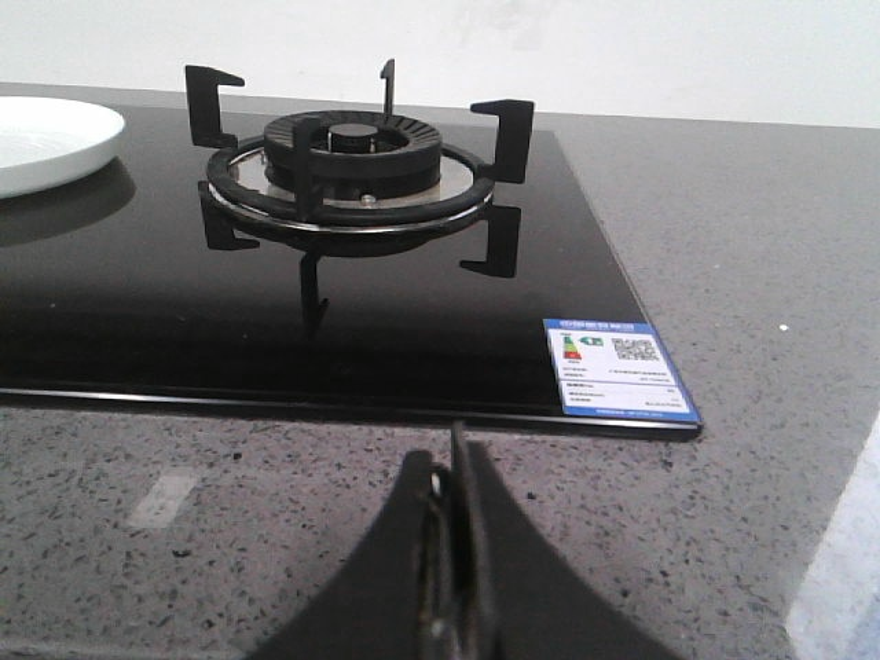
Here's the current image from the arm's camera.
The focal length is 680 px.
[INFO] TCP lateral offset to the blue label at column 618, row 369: Right: 6.5 cm.
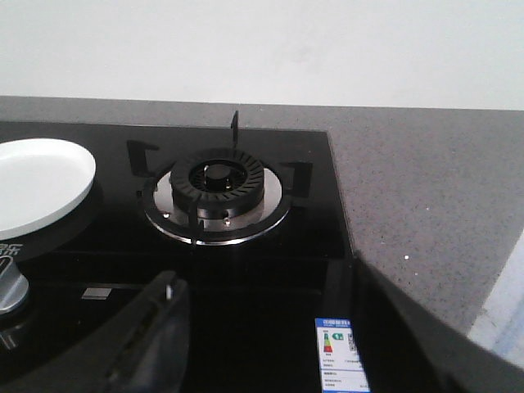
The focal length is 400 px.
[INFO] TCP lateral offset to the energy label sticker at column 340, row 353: Right: 6.0 cm.
